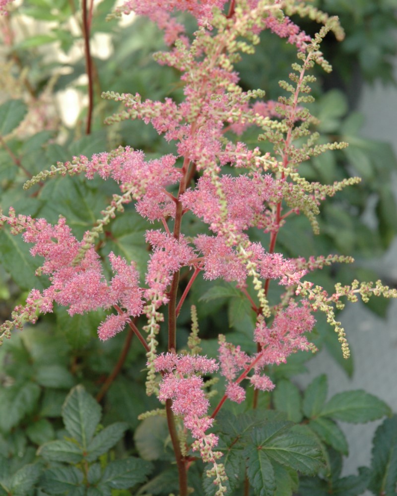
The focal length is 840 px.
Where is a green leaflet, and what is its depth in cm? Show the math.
Location: (355, 407)
Endpoints: (323, 407), (389, 407)
Size in the image = 389 - 323 = 66 px
Actual size ≈ 5.6 cm
Depth = focal length · actual size / size in the image = 840 · 5.6 / 66 = 71.3 cm
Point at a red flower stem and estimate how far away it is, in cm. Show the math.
Location: (237, 382)
Endpoints: (211, 417), (260, 354)
Size in the image = √((260 - 211)² + (417 - 354)²) = 80 px
Actual size ≈ 5.5 cm
Depth = focal length · actual size / size in the image = 840 · 5.5 / 80 = 57.8 cm
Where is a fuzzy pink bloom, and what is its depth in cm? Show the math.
Location: (78, 276)
Endpoints: (8, 219), (135, 315)
Size in the image = √((135 - 8)² + (315 - 219)²) = 159 px
Actual size ≈ 10.1 cm
Depth = focal length · actual size / size in the image = 840 · 10.1 / 159 = 53.4 cm
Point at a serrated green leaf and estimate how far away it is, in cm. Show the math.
Location: (289, 446)
Endpoints: (254, 430), (322, 463)
Size in the image = √((322 - 254)² + (463 - 430)²) = 76 px
Actual size ≈ 5.1 cm
Depth = focal length · actual size / size in the image = 840 · 5.1 / 76 = 56.4 cm
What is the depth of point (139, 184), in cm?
49.0
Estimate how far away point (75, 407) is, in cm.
68.7
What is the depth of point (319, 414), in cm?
72.3
